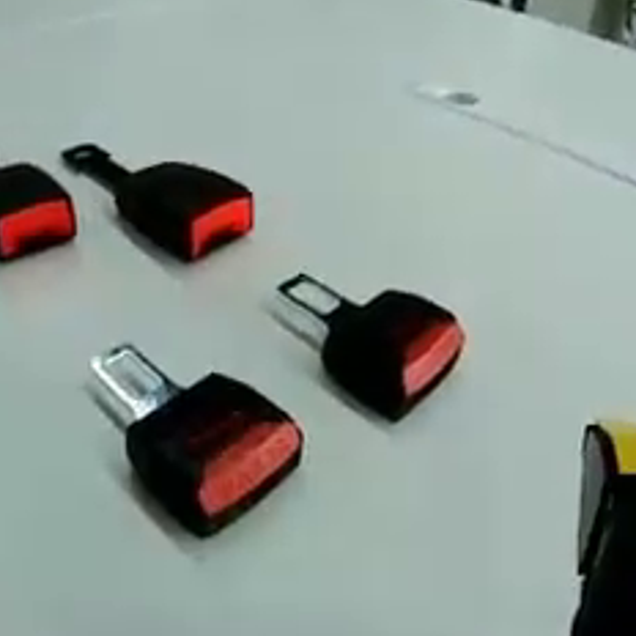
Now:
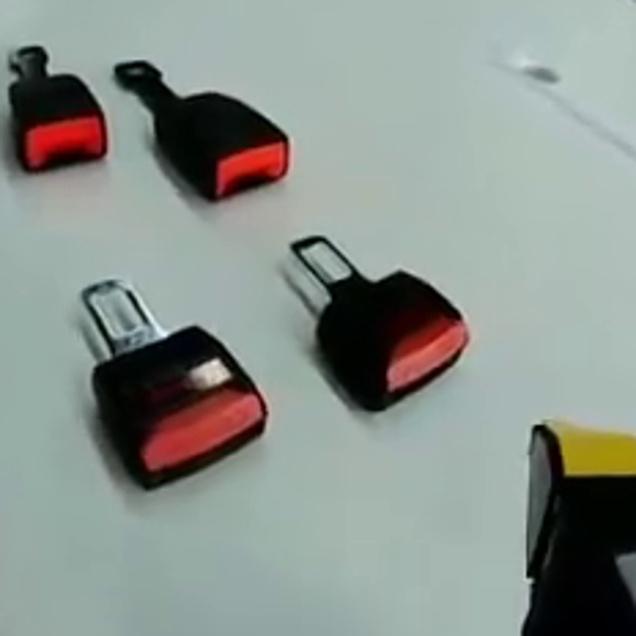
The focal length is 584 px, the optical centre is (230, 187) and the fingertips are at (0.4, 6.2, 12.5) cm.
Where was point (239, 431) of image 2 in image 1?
[282, 462]
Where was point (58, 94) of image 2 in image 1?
[17, 184]
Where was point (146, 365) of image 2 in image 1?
[177, 417]
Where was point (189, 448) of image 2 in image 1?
[240, 487]
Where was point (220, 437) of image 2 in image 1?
[266, 471]
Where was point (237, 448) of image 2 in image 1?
[281, 478]
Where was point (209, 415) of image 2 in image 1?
[252, 451]
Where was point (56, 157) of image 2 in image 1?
[27, 243]
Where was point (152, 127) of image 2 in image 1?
[112, 202]
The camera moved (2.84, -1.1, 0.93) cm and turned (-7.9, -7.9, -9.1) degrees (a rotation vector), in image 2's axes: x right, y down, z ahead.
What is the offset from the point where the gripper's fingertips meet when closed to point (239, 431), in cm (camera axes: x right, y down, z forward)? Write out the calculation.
In image 1: (282, 462)
Lens distortion: large, but it has little effect on this depth
With the camera's turn undone = (282, 462) rotated by (7.9, 7.9, 9.1) degrees = (323, 384)
Shift in x = 323 - 239 = 84 px
Pixels from centre = 323 - 230 = 93 px
Depth = (focal length * move right - pixels from centre * move ahead) / shift = (584 * 2.84 - 93 * 0.93) / 84 = (1658.56 - 86.49) / 84 = 1572.07 / 84 = 18.7 cm
Right of the camera: about 0.3 cm
Down from the camera: about 8.3 cm
From the fingertips = (right, down, depth) - fingertips = (0.3, 8.3, 18.7) - (0.4, 6.2, 12.5) = (-0.1, 2.1, 6.2) cm
Is that point where the fingertips would close? no
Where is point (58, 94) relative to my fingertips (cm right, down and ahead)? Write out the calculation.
In image 1: (17, 184)
Lens distortion: small
With the camera's turn undone = (17, 184) rotated by (7.9, 7.9, 9.1) degrees = (111, 78)
Shift in x = 111 - 58 = 53 px
Pixels from centre = 111 - 230 = -119 px
Depth = (focal length * move right - pixels from centre * move ahead) / shift = (584 * 2.84 - (-119) * 0.93) / 53 = (1658.56 - (-110.67)) / 53 = 1769.23 / 53 = 33.4 cm
Right of the camera: about -10.2 cm
Down from the camera: about -5.5 cm
From the fingertips = (right, down, depth) - fingertips = (-10.2, -5.5, 33.4) - (0.4, 6.2, 12.5) = (-10.6, -11.7, 20.9) cm
Is that point where the fingertips would close? no
